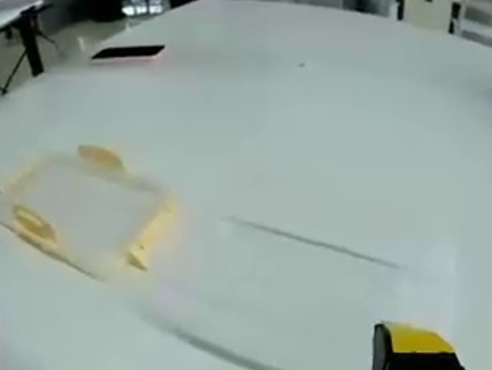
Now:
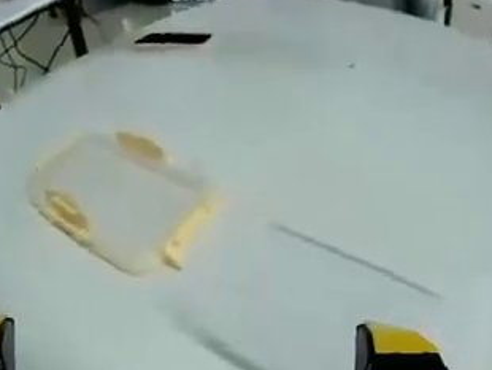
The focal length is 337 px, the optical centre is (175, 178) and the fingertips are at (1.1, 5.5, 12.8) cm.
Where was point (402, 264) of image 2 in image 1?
[369, 245]
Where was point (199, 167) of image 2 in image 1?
[158, 174]
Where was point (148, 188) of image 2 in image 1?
[110, 197]
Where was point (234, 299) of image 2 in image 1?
[202, 293]
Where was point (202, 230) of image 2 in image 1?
[166, 232]
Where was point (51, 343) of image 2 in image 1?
[27, 357]
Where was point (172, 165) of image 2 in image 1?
[132, 174]
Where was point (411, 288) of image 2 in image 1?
[381, 265]
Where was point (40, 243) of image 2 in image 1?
[10, 258]
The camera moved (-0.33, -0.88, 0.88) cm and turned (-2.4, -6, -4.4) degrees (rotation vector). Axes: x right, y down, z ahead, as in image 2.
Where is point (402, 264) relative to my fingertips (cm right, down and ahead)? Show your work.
In image 1: (369, 245)
Lens distortion: too large to triangulate
Depth ≈ 21.0 cm
Right of the camera ≈ 17.4 cm
Down from the camera ≈ 6.6 cm
Offset = (right, down, depth) − fingertips = (17.4, 6.6, 21.0) − (1.1, 5.5, 12.8) = (16.3, 1.1, 8.2) cm
Between the fingers? no
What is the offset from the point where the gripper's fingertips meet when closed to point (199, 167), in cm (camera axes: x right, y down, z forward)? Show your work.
In image 1: (158, 174)
Lens distortion: small
With the camera's turn undone = (158, 174) rotated by (2.4, 6, 4.4) degrees = (194, 160)
Shift in y = 160 − 167 = -7 px, too small to triangulate
Depth ≈ 33.0 cm
Right of the camera = (x − centre x) × depth ÷ focal length = (199 − 175) × 33.0 ÷ 337 = 2.4 cm
Down from the camera = (y − centre y) × depth ÷ focal length = (167 − 178) × 33.0 ÷ 337 = -1.1 cm
Offset = (right, down, depth) − fingertips = (2.4, -1.1, 33.0) − (1.1, 5.5, 12.8) = (1.3, -6.6, 20.2) cm
Between the fingers? no
